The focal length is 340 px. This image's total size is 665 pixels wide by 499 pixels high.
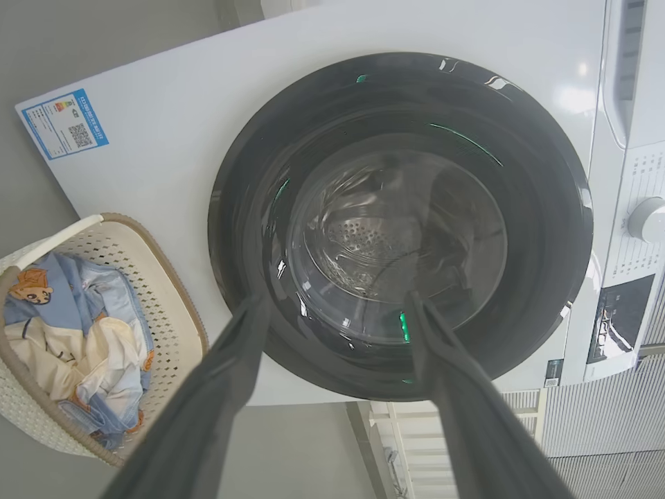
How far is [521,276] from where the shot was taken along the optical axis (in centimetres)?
42.1

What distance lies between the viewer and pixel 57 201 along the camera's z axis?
1.541 feet

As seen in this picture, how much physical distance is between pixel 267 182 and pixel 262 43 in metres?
0.142

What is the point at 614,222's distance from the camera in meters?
0.398

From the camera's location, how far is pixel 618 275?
433mm

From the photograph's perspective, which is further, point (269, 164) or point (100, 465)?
point (100, 465)

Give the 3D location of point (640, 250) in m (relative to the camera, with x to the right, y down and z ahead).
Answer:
(0.396, 0.002, 0.414)

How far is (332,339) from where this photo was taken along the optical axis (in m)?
0.512

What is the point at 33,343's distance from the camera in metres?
0.383

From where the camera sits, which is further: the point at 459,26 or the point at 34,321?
the point at 34,321

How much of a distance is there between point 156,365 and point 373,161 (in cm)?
44.4

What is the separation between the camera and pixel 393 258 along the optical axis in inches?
19.90

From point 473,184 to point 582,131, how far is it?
0.404 feet

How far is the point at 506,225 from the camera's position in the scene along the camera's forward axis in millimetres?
409

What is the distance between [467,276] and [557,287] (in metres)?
0.110

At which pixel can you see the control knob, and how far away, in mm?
(654, 219), 376 mm

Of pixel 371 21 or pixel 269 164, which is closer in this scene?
pixel 371 21

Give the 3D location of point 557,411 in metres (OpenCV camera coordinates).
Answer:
(1.065, 0.769, 1.569)
